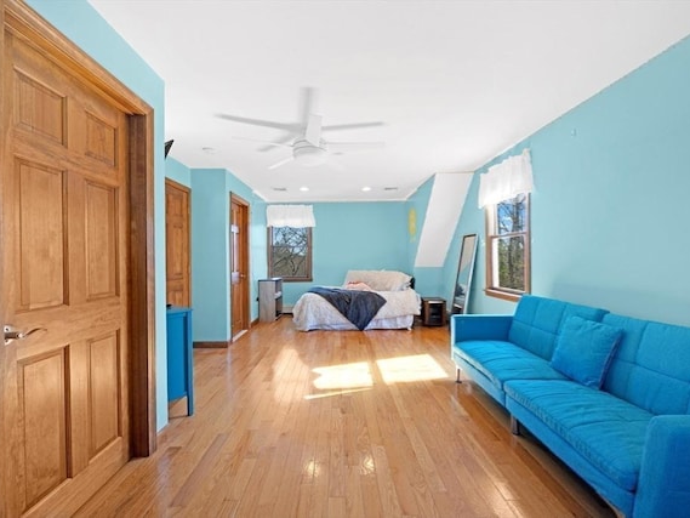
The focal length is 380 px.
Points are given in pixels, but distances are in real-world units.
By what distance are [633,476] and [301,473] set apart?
1543 millimetres

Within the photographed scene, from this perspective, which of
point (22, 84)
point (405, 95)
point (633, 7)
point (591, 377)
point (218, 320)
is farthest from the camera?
point (218, 320)

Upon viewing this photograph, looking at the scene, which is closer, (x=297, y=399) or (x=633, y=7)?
(x=633, y=7)

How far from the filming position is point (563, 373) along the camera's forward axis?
2576mm

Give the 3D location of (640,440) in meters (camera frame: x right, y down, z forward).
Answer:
(1.27, 0.78, 1.65)

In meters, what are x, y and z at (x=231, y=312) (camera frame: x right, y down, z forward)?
(-1.63, 0.76, 5.38)

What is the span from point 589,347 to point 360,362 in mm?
2471

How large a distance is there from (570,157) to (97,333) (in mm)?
3669

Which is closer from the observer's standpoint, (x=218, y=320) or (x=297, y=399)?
(x=297, y=399)

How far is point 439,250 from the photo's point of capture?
6.91 meters

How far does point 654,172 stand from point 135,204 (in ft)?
10.5

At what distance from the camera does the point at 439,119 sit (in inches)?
134

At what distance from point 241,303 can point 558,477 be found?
4.97m

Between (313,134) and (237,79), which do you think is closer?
(237,79)

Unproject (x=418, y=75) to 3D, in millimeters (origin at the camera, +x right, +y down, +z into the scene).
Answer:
(501, -1246, 2582)

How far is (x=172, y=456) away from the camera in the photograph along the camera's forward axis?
2292 mm

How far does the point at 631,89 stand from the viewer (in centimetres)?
254

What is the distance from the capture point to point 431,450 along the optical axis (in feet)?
7.79

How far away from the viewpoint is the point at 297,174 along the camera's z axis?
18.2 feet

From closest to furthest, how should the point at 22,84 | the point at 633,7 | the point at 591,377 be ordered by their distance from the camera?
1. the point at 22,84
2. the point at 633,7
3. the point at 591,377

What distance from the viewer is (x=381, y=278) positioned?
751 centimetres

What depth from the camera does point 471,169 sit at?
5456mm

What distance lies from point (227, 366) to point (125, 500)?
2306mm
